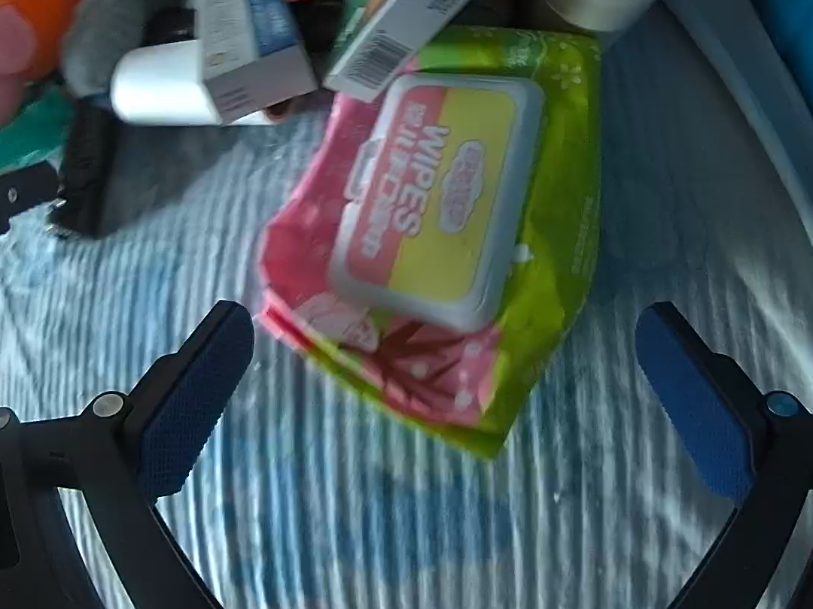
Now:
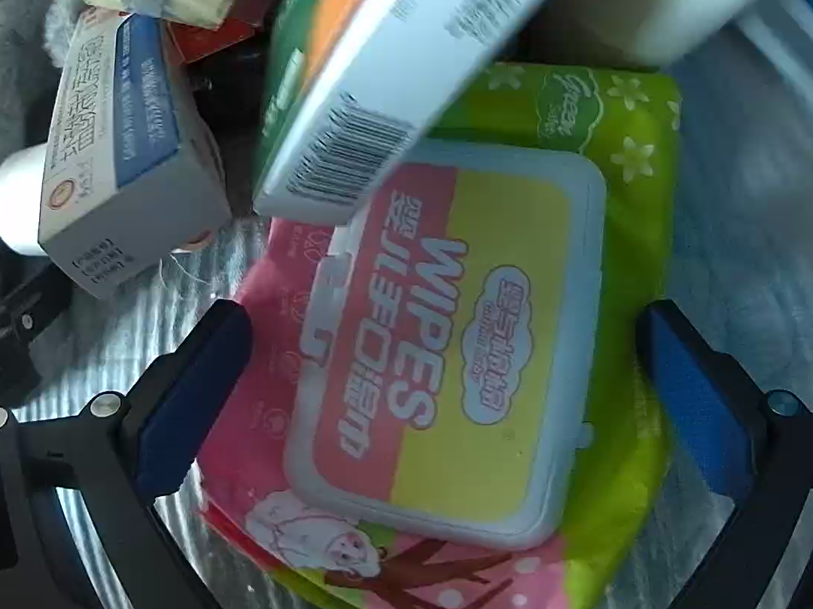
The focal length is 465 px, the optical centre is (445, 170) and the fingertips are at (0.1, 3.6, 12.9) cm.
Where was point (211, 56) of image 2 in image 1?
out of view
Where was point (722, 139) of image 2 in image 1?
[641, 73]
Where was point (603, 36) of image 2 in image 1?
[556, 11]
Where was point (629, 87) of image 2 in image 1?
[564, 38]
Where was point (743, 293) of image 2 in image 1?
[655, 180]
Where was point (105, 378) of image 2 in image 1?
[183, 211]
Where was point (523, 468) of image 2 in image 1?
[472, 264]
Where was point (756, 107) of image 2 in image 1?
[676, 61]
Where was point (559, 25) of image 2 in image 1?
[531, 2]
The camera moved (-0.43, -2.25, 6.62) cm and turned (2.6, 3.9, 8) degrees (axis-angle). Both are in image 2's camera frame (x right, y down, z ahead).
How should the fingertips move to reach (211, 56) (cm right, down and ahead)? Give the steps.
In image 1: out of view, so can't triangulate
Depth by eye ≈ 14.1 cm
Right of the camera ≈ -8.0 cm
Down from the camera ≈ -3.9 cm
From the fingertips = (right, down, depth) - fingertips = (-8.0, -3.9, 14.1) - (0.1, 3.6, 12.9) = (-8.1, -7.5, 1.2) cm
Between the fingers? no
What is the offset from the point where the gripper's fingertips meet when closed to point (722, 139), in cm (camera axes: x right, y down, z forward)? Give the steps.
In image 1: (641, 73)
Lens distortion: too large to triangulate
Depth by eye ≈ 14.0 cm
Right of the camera ≈ 9.6 cm
Down from the camera ≈ -1.1 cm
From the fingertips = (right, down, depth) - fingertips = (9.6, -1.1, 14.0) - (0.1, 3.6, 12.9) = (9.5, -4.7, 1.1) cm
Between the fingers? no
